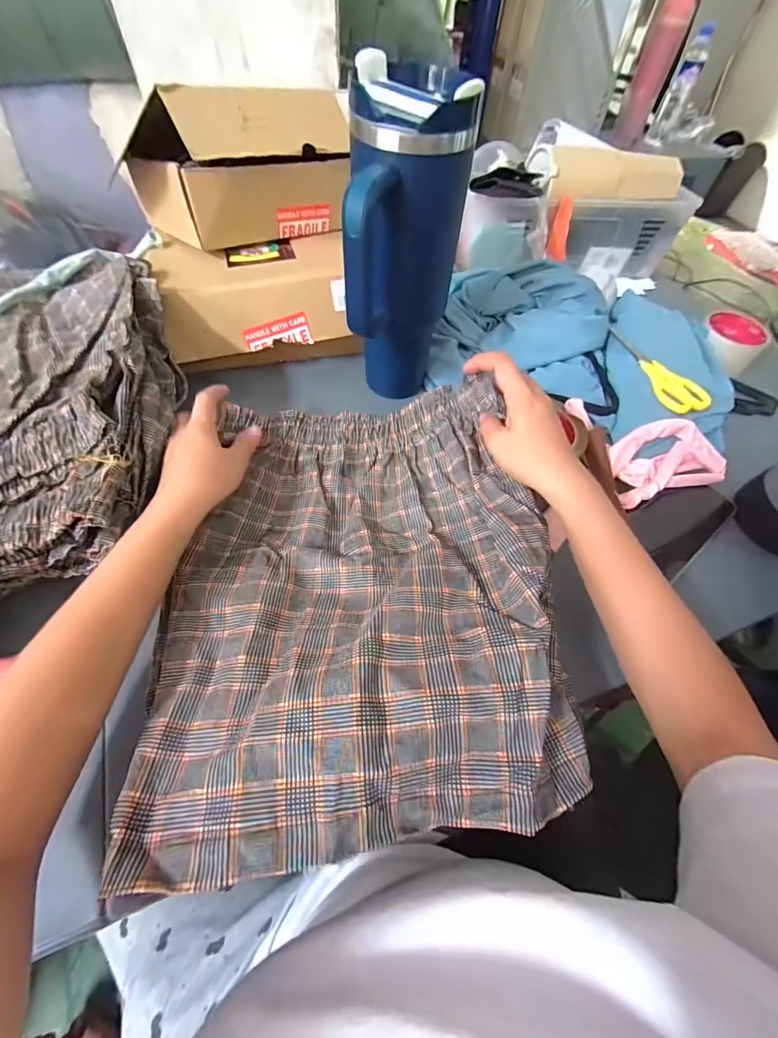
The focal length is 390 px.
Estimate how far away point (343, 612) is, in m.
0.27
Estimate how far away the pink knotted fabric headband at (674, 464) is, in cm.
42.1
